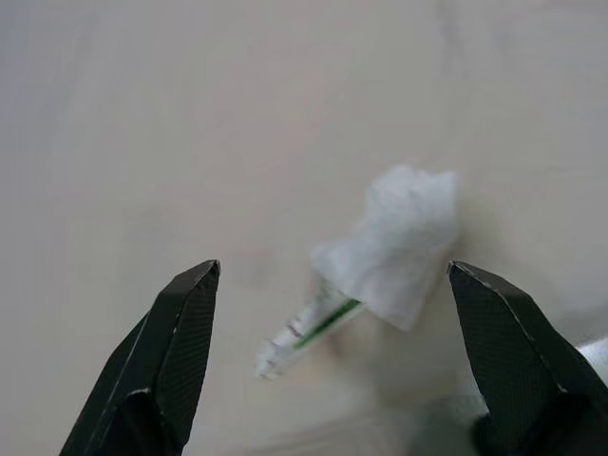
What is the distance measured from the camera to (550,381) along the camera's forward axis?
0.066 m

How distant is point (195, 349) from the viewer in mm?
84

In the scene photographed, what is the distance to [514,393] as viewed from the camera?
0.076 meters

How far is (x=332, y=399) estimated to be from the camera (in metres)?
0.237

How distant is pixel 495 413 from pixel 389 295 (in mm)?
133

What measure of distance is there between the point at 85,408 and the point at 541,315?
8.6 centimetres

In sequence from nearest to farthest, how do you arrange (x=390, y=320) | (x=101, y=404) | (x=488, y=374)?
1. (x=101, y=404)
2. (x=488, y=374)
3. (x=390, y=320)

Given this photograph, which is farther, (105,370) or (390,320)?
(390,320)

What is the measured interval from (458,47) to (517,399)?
242mm

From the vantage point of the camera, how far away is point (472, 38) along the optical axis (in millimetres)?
252

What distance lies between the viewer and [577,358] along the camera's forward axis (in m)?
0.070

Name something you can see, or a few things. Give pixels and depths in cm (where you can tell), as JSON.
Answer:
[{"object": "tissue", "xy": [396, 242]}, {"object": "wrapper", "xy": [301, 332], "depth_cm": 24.4}]

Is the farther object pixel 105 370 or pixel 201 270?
pixel 201 270

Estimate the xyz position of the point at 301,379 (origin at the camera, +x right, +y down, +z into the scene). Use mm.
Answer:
(-1, 99, 242)

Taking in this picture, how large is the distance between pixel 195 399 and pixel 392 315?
5.99 inches

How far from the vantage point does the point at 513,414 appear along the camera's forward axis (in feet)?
0.248

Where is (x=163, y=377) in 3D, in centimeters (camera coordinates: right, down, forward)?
(-2.5, 2.7, 6.7)

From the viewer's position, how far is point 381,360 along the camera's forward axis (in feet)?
0.741
